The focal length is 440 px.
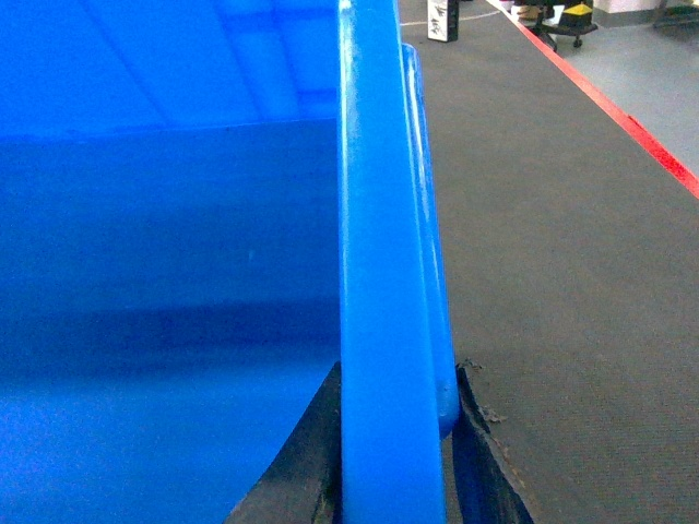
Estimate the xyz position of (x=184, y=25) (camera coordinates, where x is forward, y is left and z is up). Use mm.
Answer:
(221, 89, 125)

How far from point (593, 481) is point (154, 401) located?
290mm

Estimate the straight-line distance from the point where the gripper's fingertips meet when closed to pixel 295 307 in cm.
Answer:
15.2

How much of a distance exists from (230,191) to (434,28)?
1062mm

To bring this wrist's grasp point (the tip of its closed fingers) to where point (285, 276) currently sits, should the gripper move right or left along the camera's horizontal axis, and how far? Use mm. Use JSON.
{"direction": "left", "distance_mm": 51}

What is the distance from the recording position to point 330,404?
79 mm

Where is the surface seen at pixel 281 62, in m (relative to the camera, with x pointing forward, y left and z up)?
(0.243, 0.043, 0.117)

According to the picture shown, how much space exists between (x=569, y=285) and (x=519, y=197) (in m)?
0.18

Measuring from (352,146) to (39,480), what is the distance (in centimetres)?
24.7

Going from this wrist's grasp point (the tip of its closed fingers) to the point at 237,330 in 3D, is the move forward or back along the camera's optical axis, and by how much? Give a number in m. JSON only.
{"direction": "forward", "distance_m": 0.144}

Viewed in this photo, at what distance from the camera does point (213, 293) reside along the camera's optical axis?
0.25 m

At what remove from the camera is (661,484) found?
0.968ft

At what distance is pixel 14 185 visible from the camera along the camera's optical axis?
29.1cm

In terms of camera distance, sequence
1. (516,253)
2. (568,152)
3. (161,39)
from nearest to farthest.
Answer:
(161,39)
(516,253)
(568,152)

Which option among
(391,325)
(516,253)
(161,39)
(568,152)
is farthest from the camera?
(568,152)

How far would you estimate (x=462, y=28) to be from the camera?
1.18 m

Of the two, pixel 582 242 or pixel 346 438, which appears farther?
pixel 582 242

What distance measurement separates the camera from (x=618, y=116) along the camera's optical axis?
0.72 meters

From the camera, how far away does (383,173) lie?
0.274 ft

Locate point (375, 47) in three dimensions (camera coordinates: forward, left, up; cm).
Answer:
(10.1, -0.4, 5.2)

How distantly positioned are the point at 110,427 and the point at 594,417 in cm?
33.1

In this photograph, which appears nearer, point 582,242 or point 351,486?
point 351,486

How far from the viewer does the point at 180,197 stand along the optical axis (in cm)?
27.5

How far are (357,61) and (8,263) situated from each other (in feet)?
0.93

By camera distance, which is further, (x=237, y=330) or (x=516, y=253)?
(x=516, y=253)

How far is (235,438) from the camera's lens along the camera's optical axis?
0.731 feet

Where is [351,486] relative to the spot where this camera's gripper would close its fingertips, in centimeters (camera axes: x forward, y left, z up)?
(-2.8, 1.0, -1.3)
